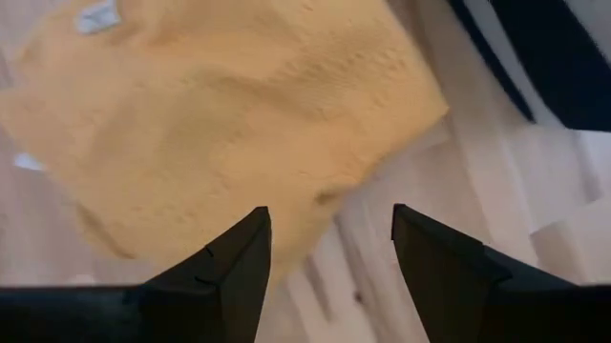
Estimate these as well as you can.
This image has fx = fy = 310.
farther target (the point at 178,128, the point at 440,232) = point at 178,128
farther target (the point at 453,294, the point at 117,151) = point at 117,151
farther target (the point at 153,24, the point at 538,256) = point at 538,256
